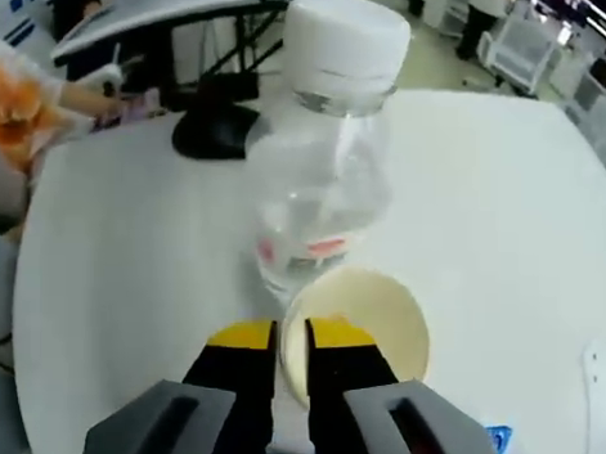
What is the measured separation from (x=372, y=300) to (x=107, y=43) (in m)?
0.255

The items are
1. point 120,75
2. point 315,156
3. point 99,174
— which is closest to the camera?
point 315,156

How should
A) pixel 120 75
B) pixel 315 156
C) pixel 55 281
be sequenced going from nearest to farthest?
pixel 315 156
pixel 55 281
pixel 120 75

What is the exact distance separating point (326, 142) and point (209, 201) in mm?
173

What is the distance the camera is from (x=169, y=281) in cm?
18.4

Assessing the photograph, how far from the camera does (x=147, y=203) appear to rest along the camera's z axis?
0.698 ft

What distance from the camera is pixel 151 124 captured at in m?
0.262

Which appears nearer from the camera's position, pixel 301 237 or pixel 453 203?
pixel 301 237

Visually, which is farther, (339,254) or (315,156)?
(339,254)

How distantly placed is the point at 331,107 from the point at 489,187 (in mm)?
298

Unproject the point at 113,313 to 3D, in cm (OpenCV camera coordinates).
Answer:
(-14.1, 7.1, 16.4)

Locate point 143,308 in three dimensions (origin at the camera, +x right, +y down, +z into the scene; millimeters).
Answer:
(-116, 63, 171)

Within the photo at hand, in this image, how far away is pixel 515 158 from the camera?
307 mm

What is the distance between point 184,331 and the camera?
168 mm

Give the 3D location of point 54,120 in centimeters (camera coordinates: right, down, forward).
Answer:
(-48.6, -19.5, 33.6)

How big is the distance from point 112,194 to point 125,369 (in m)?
0.161

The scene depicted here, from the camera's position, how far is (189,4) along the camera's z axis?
0.142 metres

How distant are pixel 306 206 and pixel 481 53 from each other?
2532mm

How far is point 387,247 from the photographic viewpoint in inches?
8.57

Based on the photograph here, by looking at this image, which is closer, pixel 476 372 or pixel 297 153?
pixel 297 153

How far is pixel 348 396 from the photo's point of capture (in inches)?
2.29

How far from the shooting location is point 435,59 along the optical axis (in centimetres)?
205.2

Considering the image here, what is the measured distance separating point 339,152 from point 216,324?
151 millimetres
